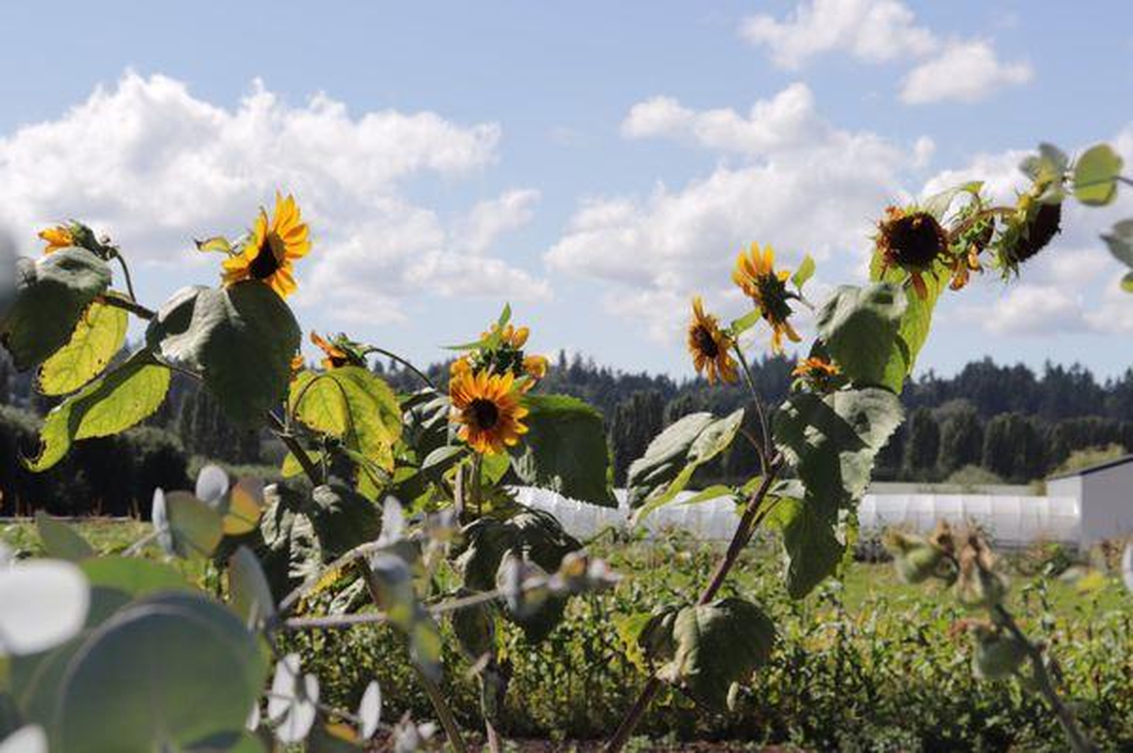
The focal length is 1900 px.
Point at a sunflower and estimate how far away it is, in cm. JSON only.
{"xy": [767, 291], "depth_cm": 224.3}
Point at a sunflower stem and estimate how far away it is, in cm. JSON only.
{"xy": [758, 406], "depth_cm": 212.0}
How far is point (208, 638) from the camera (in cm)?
99.9
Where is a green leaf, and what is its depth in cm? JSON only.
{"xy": [231, 344], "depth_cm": 182.8}
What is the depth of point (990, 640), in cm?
118.0
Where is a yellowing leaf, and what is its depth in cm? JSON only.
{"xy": [104, 408], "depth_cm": 204.0}
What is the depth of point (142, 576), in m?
1.08
